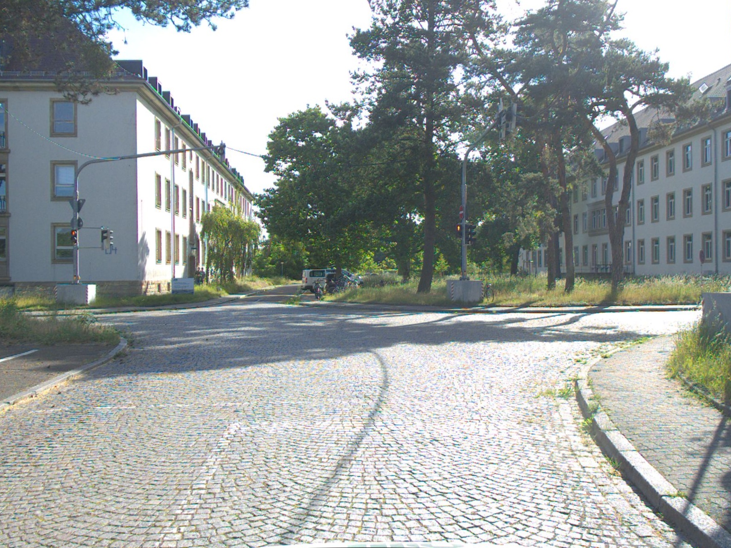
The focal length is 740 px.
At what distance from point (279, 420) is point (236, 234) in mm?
55446

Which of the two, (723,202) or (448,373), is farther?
(723,202)

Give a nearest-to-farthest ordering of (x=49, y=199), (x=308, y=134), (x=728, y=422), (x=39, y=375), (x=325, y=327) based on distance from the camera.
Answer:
(x=728, y=422) → (x=39, y=375) → (x=325, y=327) → (x=49, y=199) → (x=308, y=134)

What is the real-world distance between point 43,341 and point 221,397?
7.52 metres

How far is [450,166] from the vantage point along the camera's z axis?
36042 mm

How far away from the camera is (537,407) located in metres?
8.77

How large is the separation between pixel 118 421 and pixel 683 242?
59.6m

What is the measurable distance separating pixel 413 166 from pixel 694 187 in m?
31.4

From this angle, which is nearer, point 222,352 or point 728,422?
point 728,422

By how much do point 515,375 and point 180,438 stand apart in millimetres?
6022

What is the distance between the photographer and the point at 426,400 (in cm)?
904

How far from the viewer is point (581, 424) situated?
25.5ft

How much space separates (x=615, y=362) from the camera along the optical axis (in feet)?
39.9

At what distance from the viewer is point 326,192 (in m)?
52.3

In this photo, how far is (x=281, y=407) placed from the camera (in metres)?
8.47

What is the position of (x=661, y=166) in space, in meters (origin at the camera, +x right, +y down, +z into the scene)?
(25.65, -8.88, 63.77)

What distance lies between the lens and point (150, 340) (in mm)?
17580

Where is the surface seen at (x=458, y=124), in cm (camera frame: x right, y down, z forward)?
(431, -663, 3430)

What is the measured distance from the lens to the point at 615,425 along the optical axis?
23.5ft

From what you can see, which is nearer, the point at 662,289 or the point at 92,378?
the point at 92,378

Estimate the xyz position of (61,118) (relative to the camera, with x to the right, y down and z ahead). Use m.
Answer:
(-20.09, -9.78, 48.71)

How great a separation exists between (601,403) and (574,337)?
34.9ft

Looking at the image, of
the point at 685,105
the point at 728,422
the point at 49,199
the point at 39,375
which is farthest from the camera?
the point at 49,199
